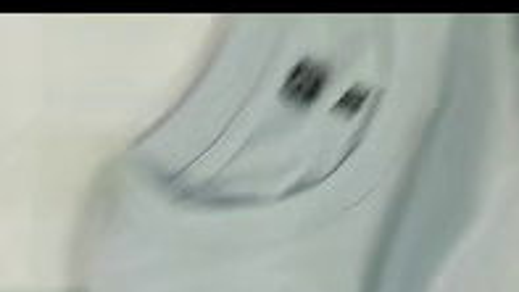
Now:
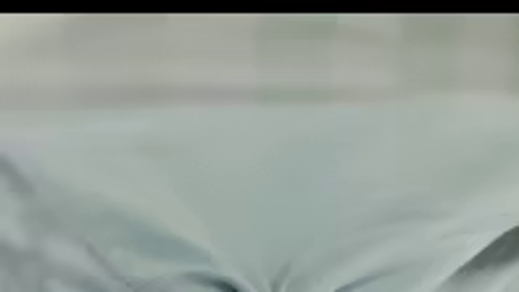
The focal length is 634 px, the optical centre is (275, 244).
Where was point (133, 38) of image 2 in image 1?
out of view
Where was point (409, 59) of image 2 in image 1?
out of view
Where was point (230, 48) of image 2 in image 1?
out of view
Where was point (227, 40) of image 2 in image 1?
out of view
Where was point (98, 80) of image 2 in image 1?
out of view
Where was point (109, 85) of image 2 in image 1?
out of view
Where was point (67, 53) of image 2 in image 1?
out of view
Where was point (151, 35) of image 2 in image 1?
out of view
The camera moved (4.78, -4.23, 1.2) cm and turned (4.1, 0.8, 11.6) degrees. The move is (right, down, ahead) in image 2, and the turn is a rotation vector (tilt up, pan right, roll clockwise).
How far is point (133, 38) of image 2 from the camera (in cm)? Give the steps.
Same point in image 1: out of view, so can't triangulate
Depth ≈ 23.8 cm
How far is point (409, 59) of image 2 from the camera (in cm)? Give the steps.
Same point in image 1: out of view, so can't triangulate
Depth ≈ 29.9 cm
